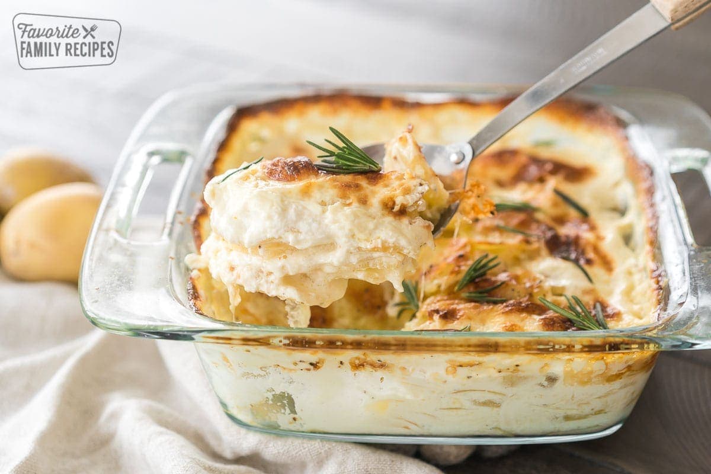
- Find the true width of the baked casserole. I need it in cm.
- 20.3 cm.
- I want to know how far the rosemary sprig at [344, 156] is from the camera. I need it in cm.
- 46.0 cm.
- Camera-to-baked casserole range? I need it in cm.
- 49.3 cm.
